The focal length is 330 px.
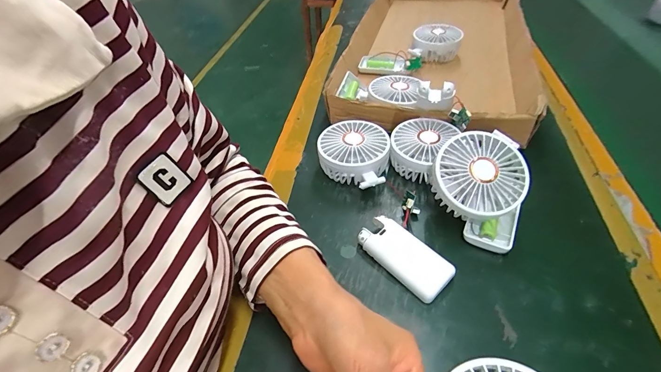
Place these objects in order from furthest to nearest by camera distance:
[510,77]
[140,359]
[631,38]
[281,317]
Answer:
[631,38]
[510,77]
[281,317]
[140,359]

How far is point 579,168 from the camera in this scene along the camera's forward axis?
397 mm

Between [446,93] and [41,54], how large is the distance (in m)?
0.359

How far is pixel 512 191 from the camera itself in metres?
0.310

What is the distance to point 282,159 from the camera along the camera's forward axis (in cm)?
44.5

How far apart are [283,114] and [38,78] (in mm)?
2047

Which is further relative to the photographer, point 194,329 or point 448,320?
point 448,320

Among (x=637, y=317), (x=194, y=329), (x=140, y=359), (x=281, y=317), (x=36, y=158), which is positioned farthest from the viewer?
(x=637, y=317)

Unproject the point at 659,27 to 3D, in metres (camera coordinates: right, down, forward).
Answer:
(0.720, -0.346, 0.716)

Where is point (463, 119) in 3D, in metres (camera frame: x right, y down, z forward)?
(0.160, -0.079, 0.393)

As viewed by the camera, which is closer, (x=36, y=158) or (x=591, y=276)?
(x=36, y=158)

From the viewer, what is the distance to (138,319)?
6.89 inches

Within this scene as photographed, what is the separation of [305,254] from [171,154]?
119 mm

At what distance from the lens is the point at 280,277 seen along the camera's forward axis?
0.251 m

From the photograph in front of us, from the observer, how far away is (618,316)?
0.275 meters

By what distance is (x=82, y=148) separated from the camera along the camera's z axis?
0.152m

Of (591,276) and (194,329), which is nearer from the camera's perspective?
(194,329)

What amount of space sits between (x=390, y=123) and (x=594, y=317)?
294 millimetres

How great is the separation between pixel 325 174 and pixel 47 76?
0.990 feet

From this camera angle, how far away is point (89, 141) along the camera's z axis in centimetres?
15.4

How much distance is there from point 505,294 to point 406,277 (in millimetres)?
88

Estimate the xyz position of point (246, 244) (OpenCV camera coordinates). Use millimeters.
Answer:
(-72, 50, 280)

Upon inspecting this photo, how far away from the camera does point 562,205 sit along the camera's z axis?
36.7 cm
